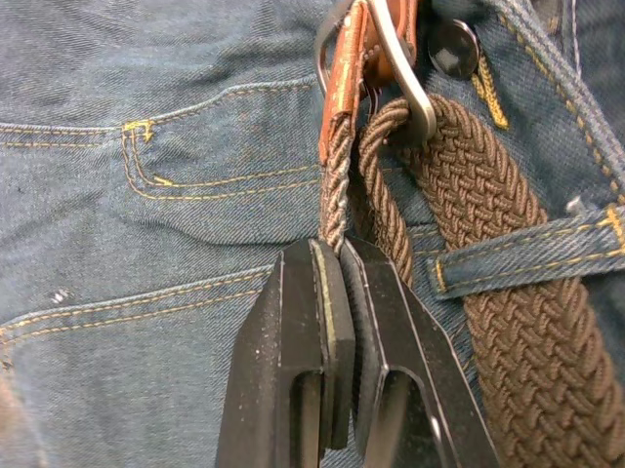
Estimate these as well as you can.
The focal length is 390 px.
Between the spot at pixel column 173, row 336 and the spot at pixel column 567, row 118, the greater distance from the camera belongs to the spot at pixel column 173, row 336.
Between the spot at pixel column 149, row 202 and the silver buckle at column 396, row 58, the greater distance from the camera belongs to the spot at pixel column 149, row 202.
Between the spot at pixel column 25, row 79 and the spot at pixel column 371, row 125, the greater distance from the camera belongs to the spot at pixel column 25, row 79.
The estimated distance from the silver buckle at column 396, row 58 to the spot at pixel column 173, row 336 is 105 mm.
The camera is separated from the brown braided belt at column 509, row 292 by 87 mm.
The distance of the spot at pixel column 559, row 344 from the brown braided belt at column 509, row 292 is about 14 mm.
The distance from the camera to the spot at pixel column 518, row 312 is 86 mm.
A straight line from the spot at pixel column 567, row 118 to the spot at pixel column 371, row 125 would be 44 mm long.
